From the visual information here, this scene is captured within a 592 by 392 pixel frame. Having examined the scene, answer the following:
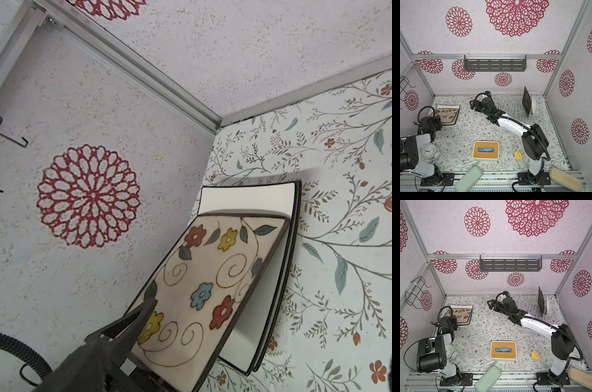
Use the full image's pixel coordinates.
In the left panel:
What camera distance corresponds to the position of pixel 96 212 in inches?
24.32

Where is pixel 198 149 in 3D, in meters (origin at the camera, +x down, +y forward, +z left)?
(-0.100, 0.736, -0.012)

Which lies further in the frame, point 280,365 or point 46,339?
point 46,339

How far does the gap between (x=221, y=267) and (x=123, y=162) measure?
1.056ft

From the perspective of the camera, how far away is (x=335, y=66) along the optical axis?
0.47 metres

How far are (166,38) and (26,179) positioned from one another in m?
0.31

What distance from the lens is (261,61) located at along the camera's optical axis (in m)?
0.52

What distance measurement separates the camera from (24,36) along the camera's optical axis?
21.29 inches

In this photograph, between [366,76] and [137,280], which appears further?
[137,280]

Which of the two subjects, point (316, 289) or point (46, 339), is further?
point (46, 339)

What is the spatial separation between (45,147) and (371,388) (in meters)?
0.55

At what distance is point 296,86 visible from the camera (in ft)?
1.77

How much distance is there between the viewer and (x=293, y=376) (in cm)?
34.1

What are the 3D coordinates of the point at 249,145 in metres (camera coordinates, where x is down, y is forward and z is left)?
(-0.084, 0.567, -0.099)

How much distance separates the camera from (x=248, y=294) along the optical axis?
35.4cm

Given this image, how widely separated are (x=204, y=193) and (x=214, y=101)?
0.22 meters

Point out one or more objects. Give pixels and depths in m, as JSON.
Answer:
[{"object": "plain cream square plate", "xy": [248, 200], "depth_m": 0.462}]

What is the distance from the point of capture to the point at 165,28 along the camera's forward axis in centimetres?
54.0
